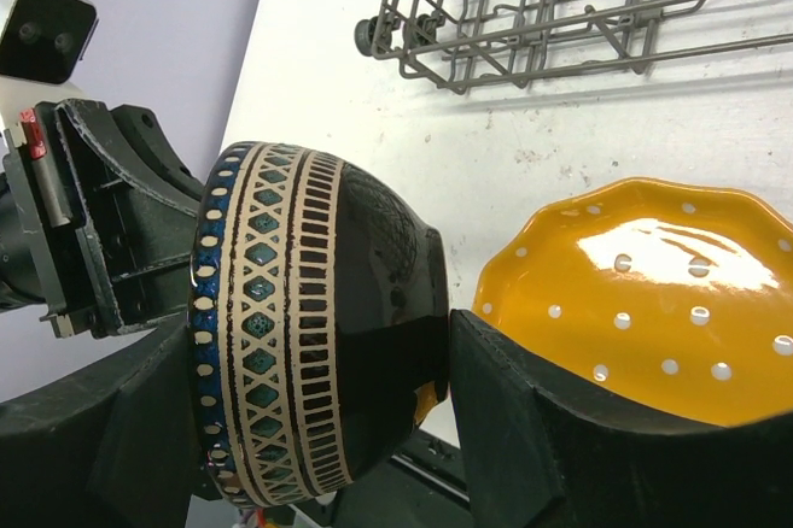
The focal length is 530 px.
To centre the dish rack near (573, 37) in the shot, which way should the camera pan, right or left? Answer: Right
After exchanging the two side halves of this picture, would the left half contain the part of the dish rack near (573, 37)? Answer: Yes
